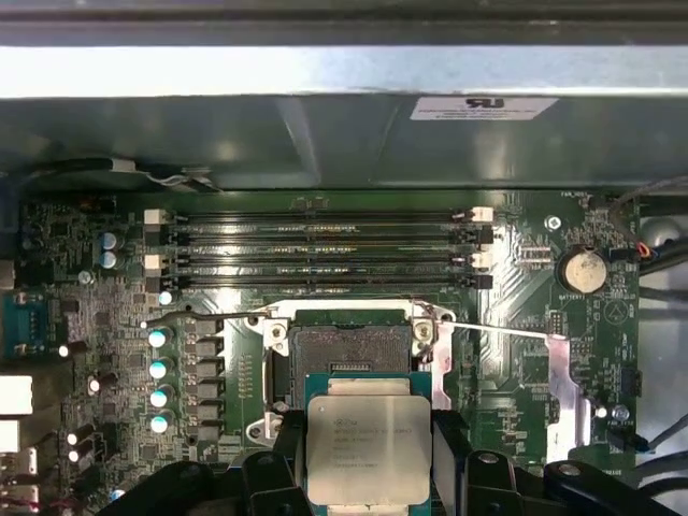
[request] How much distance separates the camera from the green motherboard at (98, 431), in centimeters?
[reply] 20.8 centimeters.
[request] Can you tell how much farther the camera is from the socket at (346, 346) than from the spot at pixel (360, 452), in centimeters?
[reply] 5.9 centimeters.
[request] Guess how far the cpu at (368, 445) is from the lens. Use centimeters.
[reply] 14.8 centimeters.
